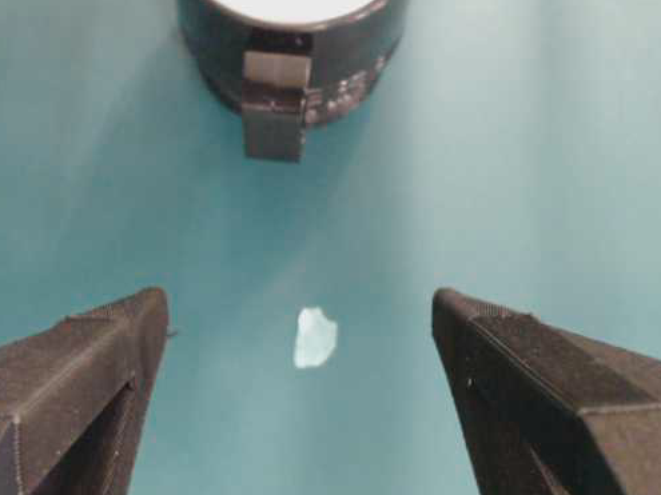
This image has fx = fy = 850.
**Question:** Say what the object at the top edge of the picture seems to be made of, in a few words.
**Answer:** Shiny glazed ceramic, it seems

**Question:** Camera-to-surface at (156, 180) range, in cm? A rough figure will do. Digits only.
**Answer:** 26

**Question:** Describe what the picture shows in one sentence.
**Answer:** Two dark gripper fingers reach over a blue-green surface with a small white patch between them and what looks like a black mug, its handle facing the camera, at the top.

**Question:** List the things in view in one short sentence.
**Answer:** There are two dark gripper fingers, a black mug-like object with a pale inside, a small white patch and a blue-green surface.

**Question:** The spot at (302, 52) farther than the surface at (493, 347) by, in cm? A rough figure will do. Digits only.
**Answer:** 7

